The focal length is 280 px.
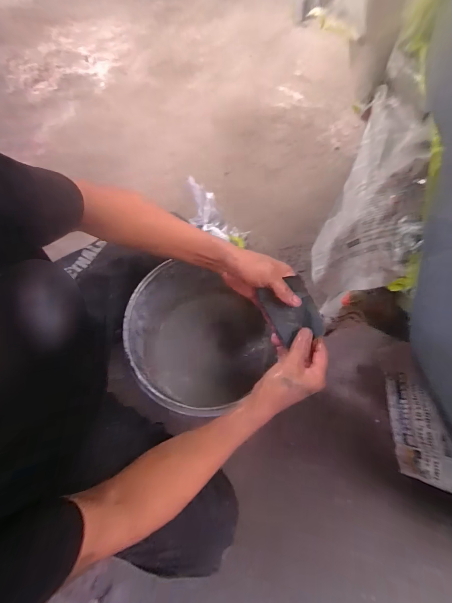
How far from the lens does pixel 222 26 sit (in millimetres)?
1483

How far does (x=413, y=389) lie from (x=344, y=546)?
0.48 metres

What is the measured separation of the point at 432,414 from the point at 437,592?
45.6 centimetres

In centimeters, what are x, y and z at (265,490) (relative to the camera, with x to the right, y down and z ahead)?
(13.7, 65.4, 97.3)

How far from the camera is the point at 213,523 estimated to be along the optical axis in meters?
0.40

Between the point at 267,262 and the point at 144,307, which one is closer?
the point at 267,262

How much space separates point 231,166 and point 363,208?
768 millimetres

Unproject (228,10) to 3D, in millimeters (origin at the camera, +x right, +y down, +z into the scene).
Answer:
(12, -1634, 1579)

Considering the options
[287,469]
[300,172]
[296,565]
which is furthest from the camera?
[300,172]

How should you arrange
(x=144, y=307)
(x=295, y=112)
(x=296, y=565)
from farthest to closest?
(x=295, y=112) → (x=296, y=565) → (x=144, y=307)

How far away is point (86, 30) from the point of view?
1430 mm

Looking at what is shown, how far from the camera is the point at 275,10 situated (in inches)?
58.92

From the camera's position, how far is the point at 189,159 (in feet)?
3.65

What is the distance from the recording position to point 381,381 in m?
0.81

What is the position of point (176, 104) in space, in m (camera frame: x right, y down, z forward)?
(-0.215, -0.855, 1.222)

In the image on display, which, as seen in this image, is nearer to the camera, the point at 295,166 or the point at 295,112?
the point at 295,166

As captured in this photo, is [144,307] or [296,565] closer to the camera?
[144,307]

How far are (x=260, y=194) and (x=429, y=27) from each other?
69.0cm

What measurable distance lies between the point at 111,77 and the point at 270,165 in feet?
2.96

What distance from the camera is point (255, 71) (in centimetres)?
139.0

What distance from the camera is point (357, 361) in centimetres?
85.9

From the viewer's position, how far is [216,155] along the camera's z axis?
112.0cm

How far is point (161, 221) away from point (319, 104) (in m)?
1.29
